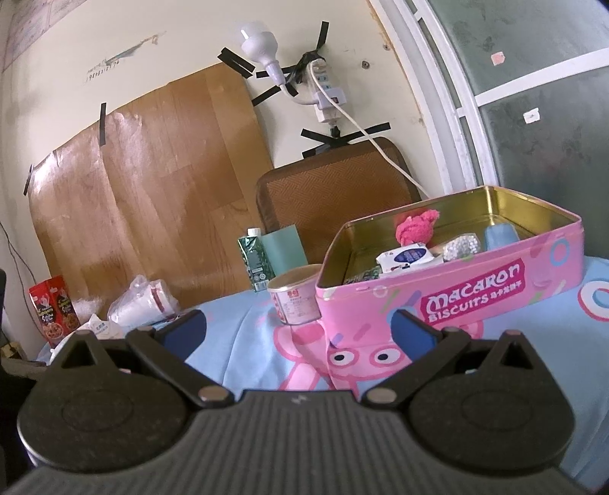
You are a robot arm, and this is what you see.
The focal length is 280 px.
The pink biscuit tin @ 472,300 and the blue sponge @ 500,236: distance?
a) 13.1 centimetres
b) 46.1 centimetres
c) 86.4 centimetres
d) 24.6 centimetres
a
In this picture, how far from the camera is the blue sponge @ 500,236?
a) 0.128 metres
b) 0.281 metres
b
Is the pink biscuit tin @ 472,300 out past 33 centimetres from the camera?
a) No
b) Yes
a
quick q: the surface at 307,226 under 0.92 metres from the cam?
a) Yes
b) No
a
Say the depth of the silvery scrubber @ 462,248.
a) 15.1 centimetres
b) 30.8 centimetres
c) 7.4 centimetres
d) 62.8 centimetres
b
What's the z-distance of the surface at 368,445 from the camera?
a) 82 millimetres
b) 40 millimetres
b
